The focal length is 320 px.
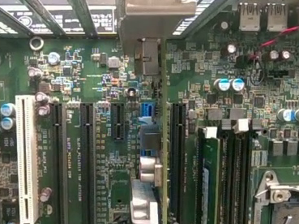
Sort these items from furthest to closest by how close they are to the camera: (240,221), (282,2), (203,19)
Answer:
(240,221)
(282,2)
(203,19)

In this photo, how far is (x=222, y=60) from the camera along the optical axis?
22.5cm

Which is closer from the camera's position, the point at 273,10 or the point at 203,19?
the point at 203,19

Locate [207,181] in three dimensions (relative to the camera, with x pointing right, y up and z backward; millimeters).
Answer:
(38, -46, -209)

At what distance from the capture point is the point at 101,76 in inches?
8.58

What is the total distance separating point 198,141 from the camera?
224 millimetres

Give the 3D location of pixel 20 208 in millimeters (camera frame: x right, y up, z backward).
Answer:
(-86, -64, -203)

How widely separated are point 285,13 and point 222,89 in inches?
2.40

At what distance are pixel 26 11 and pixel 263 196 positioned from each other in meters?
0.194

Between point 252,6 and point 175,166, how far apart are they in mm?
114

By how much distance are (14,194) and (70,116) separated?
6.8cm

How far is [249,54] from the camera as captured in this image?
225mm

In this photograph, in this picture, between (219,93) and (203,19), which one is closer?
(203,19)

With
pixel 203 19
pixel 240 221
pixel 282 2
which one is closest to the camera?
pixel 203 19

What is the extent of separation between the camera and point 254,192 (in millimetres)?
230

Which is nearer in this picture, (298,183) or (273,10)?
(273,10)

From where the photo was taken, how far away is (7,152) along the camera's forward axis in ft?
0.699

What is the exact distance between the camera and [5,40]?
8.33 inches

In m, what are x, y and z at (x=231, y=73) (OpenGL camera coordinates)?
(0.057, 0.026, -0.226)

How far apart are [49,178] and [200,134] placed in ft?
0.360

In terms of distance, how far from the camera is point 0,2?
0.145m

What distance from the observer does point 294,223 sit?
0.233 metres

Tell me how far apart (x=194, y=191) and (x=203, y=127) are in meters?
0.046
